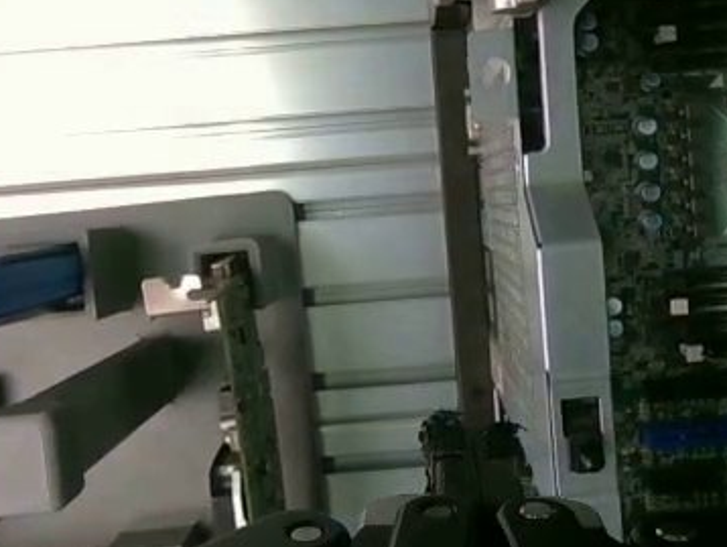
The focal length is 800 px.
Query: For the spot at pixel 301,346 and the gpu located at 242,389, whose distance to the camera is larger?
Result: The spot at pixel 301,346
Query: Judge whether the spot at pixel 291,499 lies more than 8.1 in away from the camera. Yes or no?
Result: Yes
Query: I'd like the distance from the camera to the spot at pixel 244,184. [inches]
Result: 14.7 in
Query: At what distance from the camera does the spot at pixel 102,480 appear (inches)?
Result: 15.2 in
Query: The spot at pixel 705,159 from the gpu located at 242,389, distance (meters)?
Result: 0.218 m
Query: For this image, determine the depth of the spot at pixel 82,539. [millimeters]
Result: 387 mm
